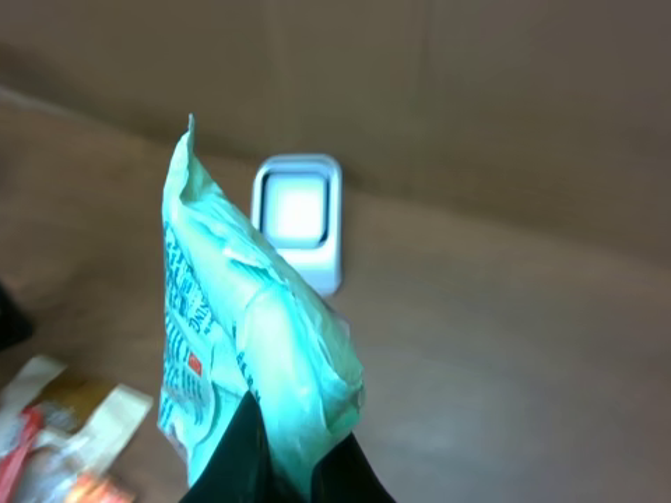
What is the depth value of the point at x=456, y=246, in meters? about 0.509 m
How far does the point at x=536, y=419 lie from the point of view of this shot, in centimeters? about 41.6 cm
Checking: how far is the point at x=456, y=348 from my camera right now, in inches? about 17.8 in
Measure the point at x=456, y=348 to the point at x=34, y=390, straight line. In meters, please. about 0.431 m
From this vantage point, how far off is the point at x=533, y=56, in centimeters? about 34.6 cm
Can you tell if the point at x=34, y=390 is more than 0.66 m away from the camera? no
